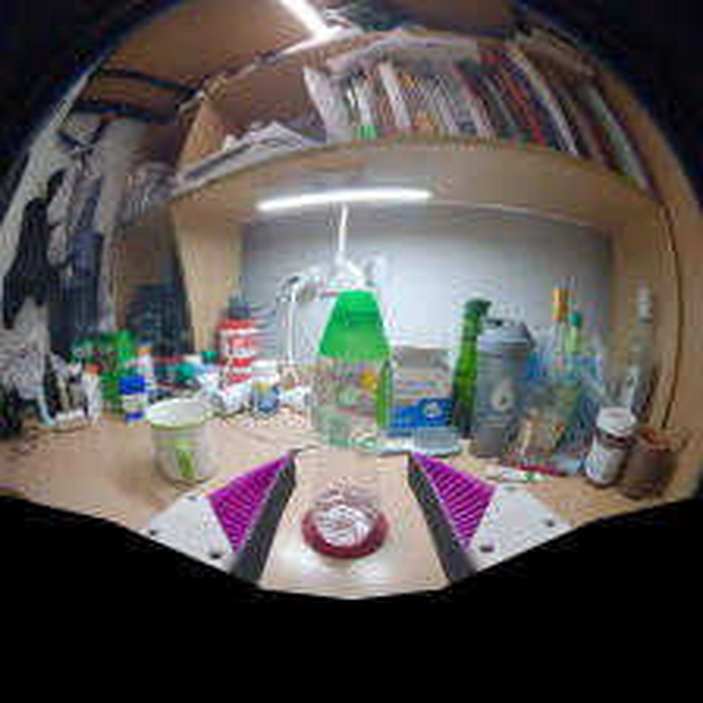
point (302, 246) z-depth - 27.0 inches
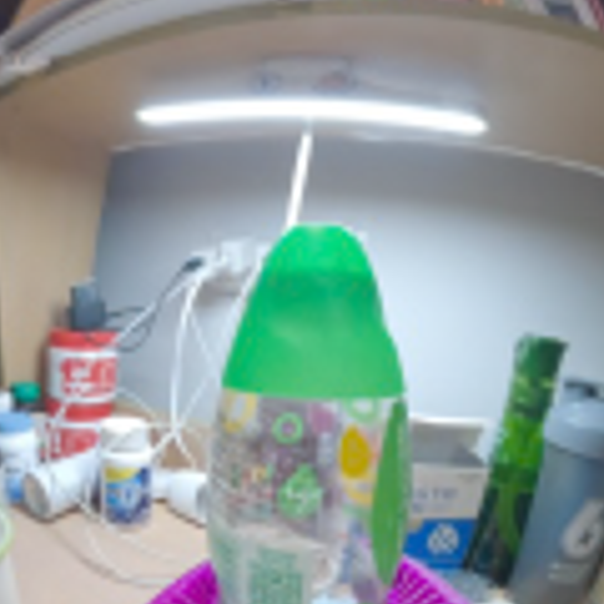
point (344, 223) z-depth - 24.1 inches
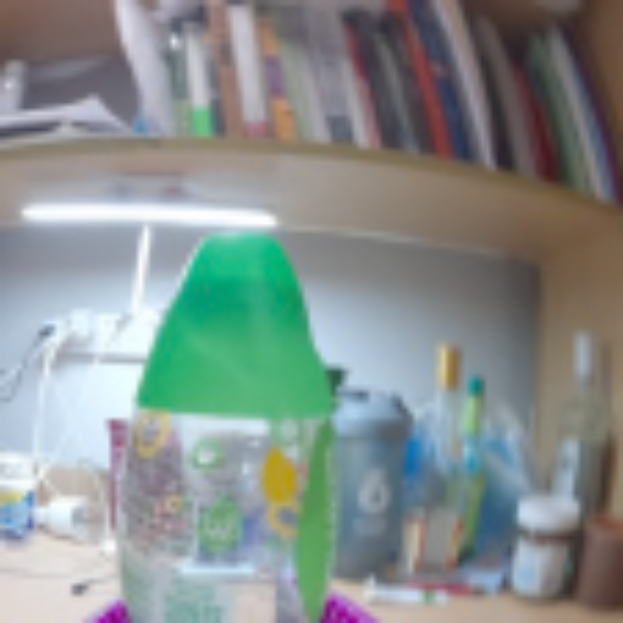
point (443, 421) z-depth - 21.1 inches
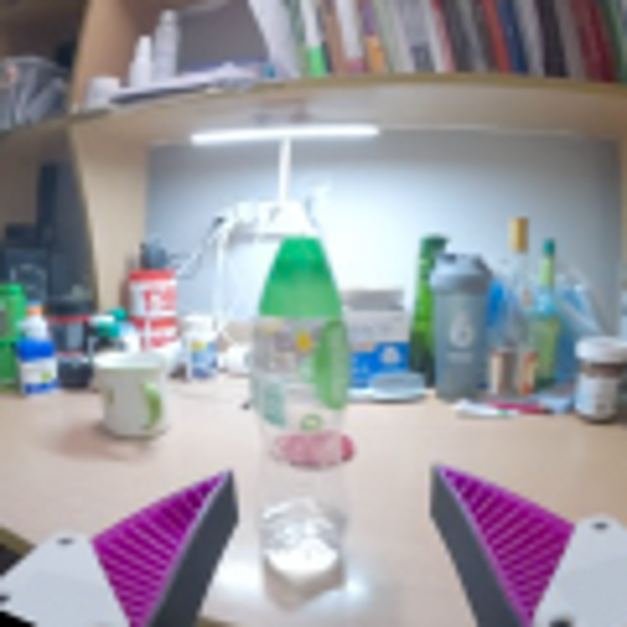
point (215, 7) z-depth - 35.6 inches
